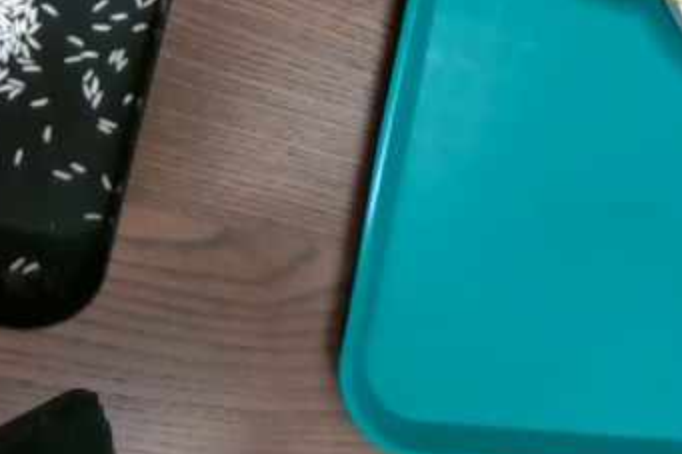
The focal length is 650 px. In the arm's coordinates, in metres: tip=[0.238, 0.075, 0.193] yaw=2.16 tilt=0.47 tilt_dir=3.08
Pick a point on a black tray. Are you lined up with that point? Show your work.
Black tray: at (9, 207)
Going straight down, the gripper lands at: (283, 232)
Error right in the image: about -0.106 m
Error up in the image: about 0.013 m
Image right, in the arm's axes = (cos(yaw), sin(yaw)) = (cos(2.16), sin(2.16)) = (-0.556, 0.831)
Image up, in the arm's axes = (-sin(yaw), cos(yaw)) = (-0.831, -0.556)
Move = error right * image right + error up * image up = -0.106 * (-0.556, 0.831) + 0.013 * (-0.831, -0.556) = (0.048, -0.095) m
New position = tip + move = (0.238, 0.075) + (0.048, -0.095) = (0.286, -0.020) m
Distance to move = sqrt(0.048^2 + (-0.095)^2) = 0.106 m
Lined up (within 0.02 m)? 0.106 >= 0.02, so no
